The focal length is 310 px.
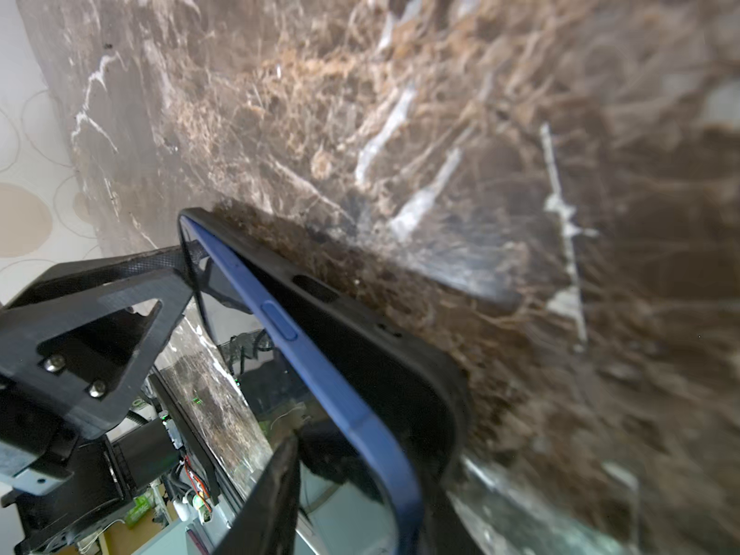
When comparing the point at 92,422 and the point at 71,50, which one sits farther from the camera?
the point at 71,50

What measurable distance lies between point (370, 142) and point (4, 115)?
625mm

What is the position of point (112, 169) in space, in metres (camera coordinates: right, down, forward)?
(-0.229, -0.089, 0.257)

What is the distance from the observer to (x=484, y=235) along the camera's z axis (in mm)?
63

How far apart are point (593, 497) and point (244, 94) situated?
13.5 centimetres

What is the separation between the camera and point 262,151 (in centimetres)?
10.3

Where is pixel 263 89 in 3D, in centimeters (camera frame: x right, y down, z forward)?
(-3.3, -5.4, 9.3)

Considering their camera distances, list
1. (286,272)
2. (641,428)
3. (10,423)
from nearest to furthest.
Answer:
1. (641,428)
2. (286,272)
3. (10,423)

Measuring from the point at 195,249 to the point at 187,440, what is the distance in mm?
322

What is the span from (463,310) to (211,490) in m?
0.400

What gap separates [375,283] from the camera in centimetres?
8.7

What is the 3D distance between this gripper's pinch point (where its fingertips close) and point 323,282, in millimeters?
49

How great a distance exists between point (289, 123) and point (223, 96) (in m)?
0.039

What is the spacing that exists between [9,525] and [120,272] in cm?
31.6

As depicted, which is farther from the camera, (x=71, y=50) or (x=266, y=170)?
(x=71, y=50)

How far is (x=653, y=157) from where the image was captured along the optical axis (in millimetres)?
45

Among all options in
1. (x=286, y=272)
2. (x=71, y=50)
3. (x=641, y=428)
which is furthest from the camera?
(x=71, y=50)

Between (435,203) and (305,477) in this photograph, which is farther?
(305,477)

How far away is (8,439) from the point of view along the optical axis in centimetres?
11.7

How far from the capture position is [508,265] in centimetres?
6.2

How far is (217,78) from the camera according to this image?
108 mm

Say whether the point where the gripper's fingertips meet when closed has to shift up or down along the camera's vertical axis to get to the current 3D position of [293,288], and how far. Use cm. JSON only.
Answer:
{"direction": "up", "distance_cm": 4.7}

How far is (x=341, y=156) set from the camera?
0.081 m

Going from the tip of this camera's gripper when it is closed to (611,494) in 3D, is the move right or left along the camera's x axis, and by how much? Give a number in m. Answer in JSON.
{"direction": "right", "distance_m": 0.053}

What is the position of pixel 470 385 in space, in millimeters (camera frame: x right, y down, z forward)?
(24, 24, 76)

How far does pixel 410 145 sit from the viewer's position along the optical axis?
67mm

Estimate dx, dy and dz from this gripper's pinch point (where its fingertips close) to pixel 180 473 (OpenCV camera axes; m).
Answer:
(-0.262, 0.211, 0.328)
